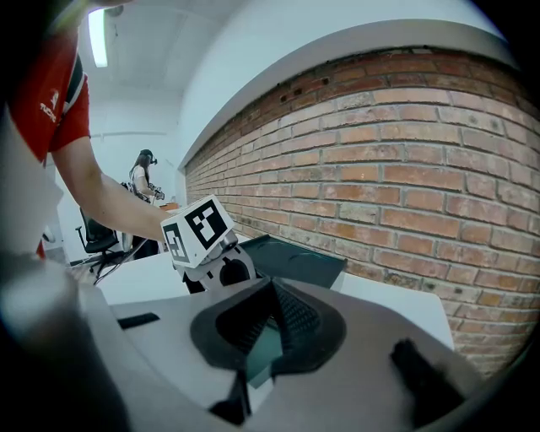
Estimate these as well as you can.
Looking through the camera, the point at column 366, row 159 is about 11.6 inches away.
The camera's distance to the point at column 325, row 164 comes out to 15.2 inches.
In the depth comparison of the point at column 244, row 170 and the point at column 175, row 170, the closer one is the point at column 244, row 170.
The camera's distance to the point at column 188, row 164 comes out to 69.4 inches.
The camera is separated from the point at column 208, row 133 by 34.4 inches.
